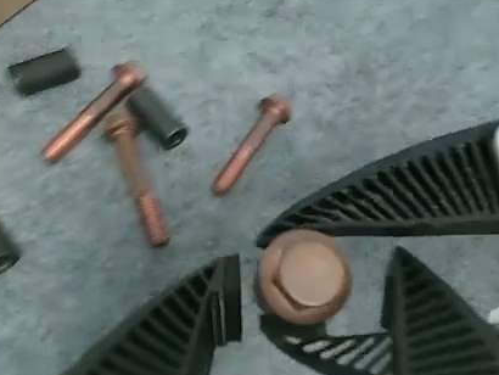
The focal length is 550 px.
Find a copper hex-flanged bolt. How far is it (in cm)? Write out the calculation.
Pixel: (121, 129)
Opposite edges: (114, 112), (167, 242)
Apparent span = sqrt((167 - 114)^2 + (242 - 112)^2) = 140 px
True span: about 7.6 cm
Distance = focal length * true span / apparent span = 550 * 7.6 / 140 = 29.9 cm
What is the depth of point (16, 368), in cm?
23.1
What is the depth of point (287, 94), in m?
0.353
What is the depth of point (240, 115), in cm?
33.3
